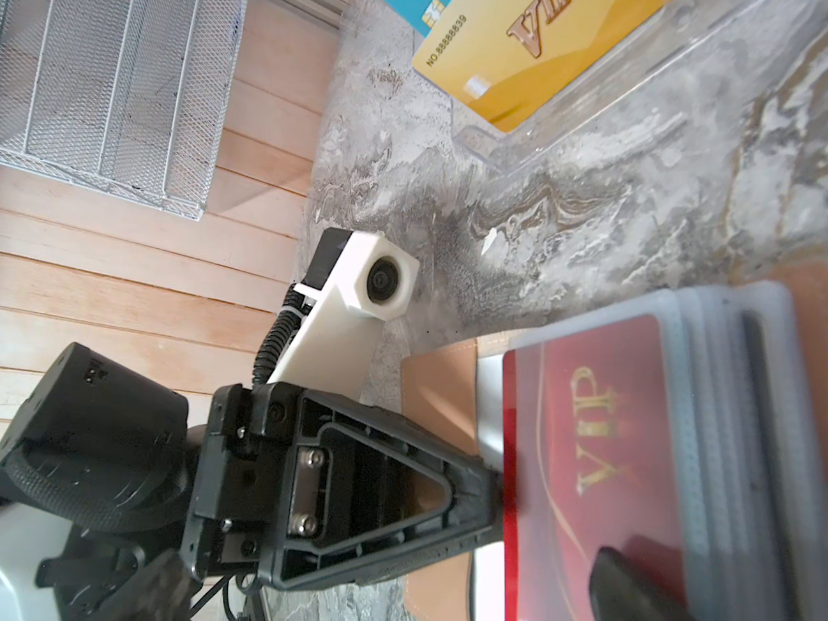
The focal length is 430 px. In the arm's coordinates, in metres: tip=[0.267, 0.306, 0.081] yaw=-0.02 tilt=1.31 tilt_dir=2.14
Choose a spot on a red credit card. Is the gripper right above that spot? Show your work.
Red credit card: pixel (590, 484)
Spot straight below the gripper: (540, 569)
Error right in the image ~ 0.022 m
Error up in the image ~ 0.016 m
Image right, in the arm's axes = (cos(yaw), sin(yaw)) = (cos(-0.02), sin(-0.02)) = (1.000, -0.020)
Image up, in the arm's axes = (-sin(yaw), cos(yaw)) = (0.020, 1.000)
Move = error right * image right + error up * image up = 0.022 * (1.000, -0.020) + 0.016 * (0.020, 1.000) = (0.022, 0.016) m
Target = tip + move = (0.267, 0.306) + (0.022, 0.016) = (0.289, 0.322) m
Distance to move = sqrt(0.022**2 + 0.016**2) = 0.027 m
Lined up (within 0.02 m)? 0.027 >= 0.02, so no
